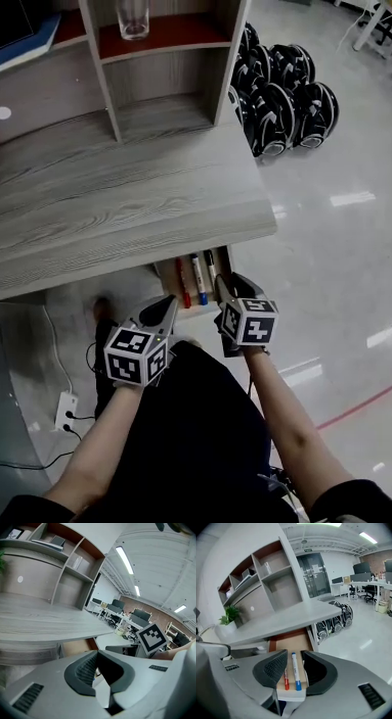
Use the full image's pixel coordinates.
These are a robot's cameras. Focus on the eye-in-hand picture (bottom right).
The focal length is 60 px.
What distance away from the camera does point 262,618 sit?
1.350 ft

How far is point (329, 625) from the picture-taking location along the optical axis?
832 mm

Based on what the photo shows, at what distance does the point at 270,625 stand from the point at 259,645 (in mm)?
139

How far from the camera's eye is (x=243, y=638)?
0.624 ft

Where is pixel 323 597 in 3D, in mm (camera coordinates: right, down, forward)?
(1529, -1219, 2705)

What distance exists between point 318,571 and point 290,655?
3620 millimetres

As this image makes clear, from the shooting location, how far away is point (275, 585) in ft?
1.594

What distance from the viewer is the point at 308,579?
256.1 cm

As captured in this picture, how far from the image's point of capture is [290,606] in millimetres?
394

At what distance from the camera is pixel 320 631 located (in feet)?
2.651

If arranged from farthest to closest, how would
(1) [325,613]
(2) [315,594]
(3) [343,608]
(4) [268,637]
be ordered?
(2) [315,594] → (3) [343,608] → (4) [268,637] → (1) [325,613]

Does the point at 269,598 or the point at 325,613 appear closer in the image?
the point at 325,613

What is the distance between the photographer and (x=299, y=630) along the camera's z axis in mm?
287

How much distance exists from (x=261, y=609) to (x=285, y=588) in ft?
1.125

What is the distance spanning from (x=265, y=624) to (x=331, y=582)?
3674 millimetres

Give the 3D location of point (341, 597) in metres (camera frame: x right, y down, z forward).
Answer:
(2.451, -1.212, 2.365)
